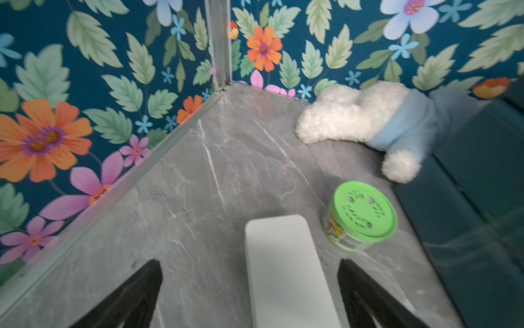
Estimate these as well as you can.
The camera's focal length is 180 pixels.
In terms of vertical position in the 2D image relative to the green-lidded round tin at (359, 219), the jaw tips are further down.
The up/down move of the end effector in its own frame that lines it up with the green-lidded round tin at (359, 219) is 5.5 cm down.
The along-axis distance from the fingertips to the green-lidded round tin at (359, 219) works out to 9.4 cm.
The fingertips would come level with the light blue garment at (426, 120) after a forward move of 19.0 cm.
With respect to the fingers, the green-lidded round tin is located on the right.
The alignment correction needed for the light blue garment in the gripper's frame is 24.2 cm to the right and 2.7 cm up.
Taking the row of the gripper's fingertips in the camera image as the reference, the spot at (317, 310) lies below it.
